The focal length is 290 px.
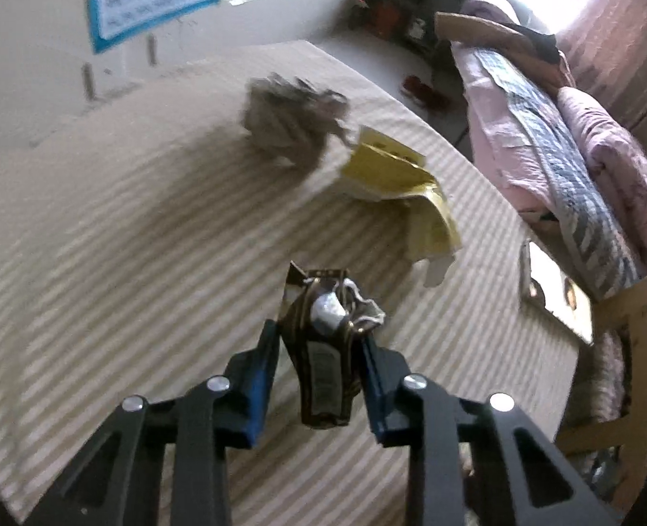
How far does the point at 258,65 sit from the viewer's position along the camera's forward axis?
27.5 cm

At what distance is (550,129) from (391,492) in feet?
2.23

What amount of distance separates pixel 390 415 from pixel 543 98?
1.21 m

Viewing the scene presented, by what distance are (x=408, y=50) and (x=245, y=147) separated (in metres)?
2.31

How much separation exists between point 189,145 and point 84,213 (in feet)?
0.32

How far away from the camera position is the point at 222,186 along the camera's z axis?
0.626 ft

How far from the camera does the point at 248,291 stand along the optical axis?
0.543 feet

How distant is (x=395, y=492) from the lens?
133 mm

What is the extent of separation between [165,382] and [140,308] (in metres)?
0.04

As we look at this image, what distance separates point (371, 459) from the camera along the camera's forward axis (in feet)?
0.46

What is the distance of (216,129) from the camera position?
8.37 inches

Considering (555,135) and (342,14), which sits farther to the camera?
(342,14)

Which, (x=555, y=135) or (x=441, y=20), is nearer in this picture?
(x=555, y=135)

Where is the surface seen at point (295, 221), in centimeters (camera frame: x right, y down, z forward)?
(-1.9, -2.8, 19.6)

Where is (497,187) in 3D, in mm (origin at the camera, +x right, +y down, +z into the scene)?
(256, -108, 363)

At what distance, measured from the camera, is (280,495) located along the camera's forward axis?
119 millimetres

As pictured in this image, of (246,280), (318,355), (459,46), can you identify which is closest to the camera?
(318,355)

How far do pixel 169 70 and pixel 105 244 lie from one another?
218 mm

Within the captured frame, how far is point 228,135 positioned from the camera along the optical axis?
214 mm

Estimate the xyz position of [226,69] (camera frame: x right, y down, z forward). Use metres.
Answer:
(-0.105, -0.210, 0.256)

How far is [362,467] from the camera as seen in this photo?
0.14 m

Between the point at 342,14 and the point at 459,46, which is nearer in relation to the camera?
the point at 459,46

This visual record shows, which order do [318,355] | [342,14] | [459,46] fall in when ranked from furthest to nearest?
[342,14] → [459,46] → [318,355]
